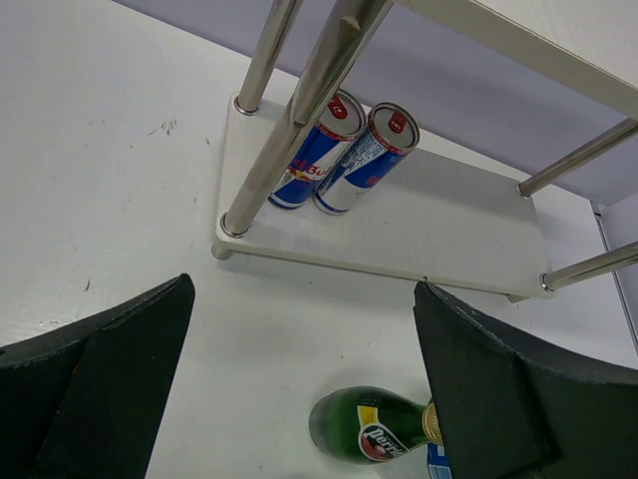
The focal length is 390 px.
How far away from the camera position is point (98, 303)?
1.206 feet

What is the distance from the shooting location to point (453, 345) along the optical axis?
0.107 meters

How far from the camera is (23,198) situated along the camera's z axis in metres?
0.375

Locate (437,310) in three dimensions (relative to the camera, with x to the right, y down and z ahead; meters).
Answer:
(0.037, 0.021, 0.122)

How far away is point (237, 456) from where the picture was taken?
1.208ft

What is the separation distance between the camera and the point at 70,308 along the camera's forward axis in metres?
0.356

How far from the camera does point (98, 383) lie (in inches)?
3.44

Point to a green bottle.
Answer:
[369, 424]

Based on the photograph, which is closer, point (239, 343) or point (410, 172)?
point (239, 343)

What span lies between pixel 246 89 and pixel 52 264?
0.881 ft

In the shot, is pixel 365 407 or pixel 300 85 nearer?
pixel 300 85

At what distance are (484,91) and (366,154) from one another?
0.358 metres

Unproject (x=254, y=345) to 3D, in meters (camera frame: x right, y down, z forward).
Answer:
(-0.067, 0.110, 0.415)

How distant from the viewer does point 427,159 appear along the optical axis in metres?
0.558

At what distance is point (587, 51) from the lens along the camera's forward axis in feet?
0.663

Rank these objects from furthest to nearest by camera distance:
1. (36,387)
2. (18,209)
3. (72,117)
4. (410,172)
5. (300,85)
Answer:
(410,172), (72,117), (18,209), (300,85), (36,387)

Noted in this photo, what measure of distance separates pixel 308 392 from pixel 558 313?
0.477 m

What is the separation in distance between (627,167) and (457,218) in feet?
1.612
